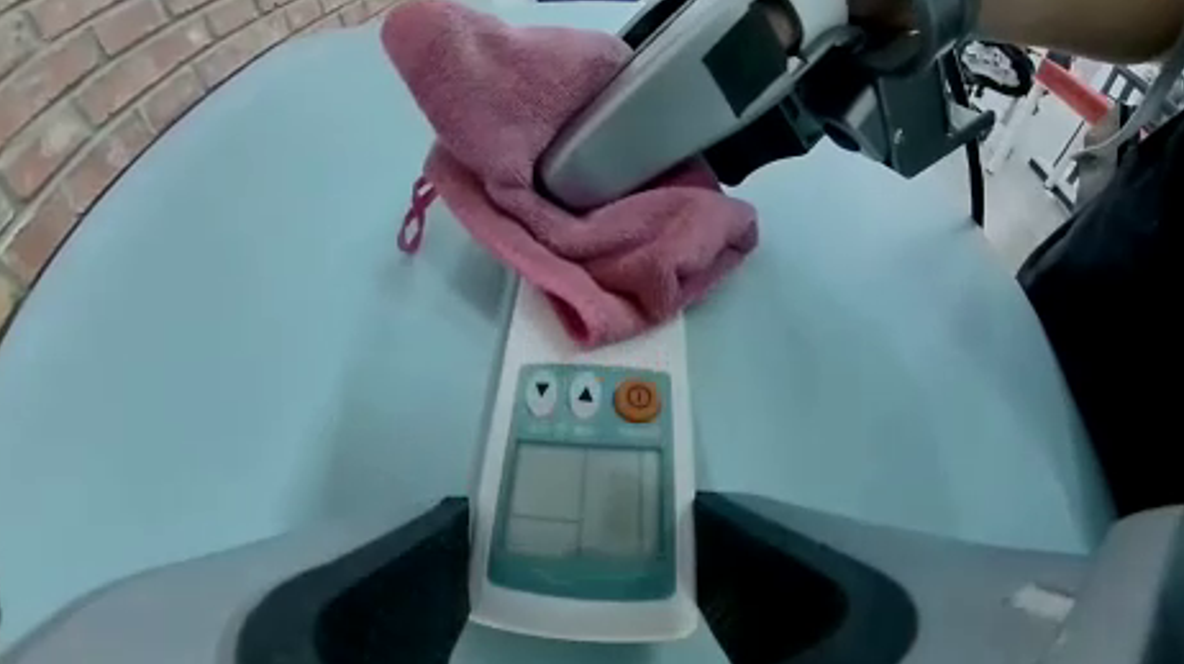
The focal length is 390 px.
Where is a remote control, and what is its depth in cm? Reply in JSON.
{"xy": [580, 434], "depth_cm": 9.7}
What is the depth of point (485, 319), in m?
0.141
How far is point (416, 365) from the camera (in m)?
0.130
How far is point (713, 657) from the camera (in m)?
0.077
